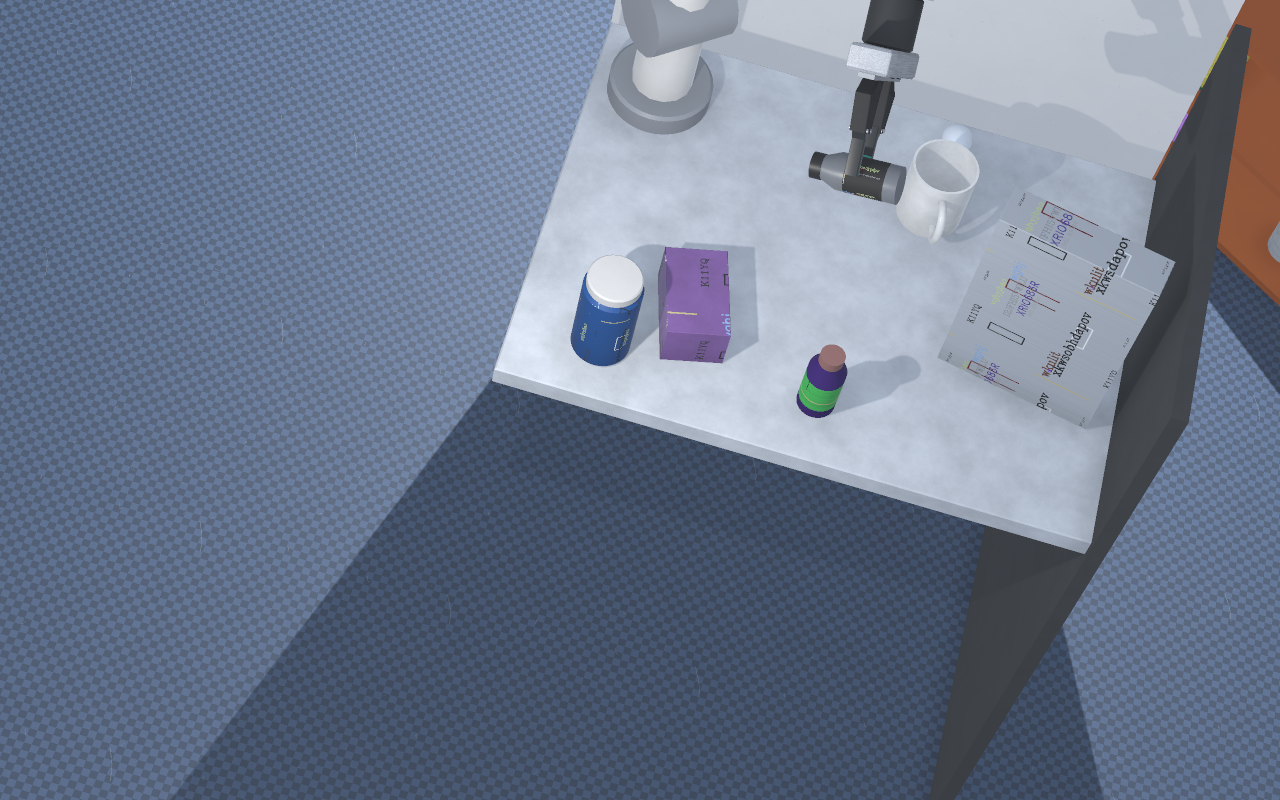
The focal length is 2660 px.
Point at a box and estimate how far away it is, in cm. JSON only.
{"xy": [694, 305], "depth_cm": 315.6}
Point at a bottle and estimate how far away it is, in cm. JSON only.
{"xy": [868, 179], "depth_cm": 292.7}
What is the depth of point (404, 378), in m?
4.100
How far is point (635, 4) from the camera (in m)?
3.225
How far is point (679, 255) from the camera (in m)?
3.190
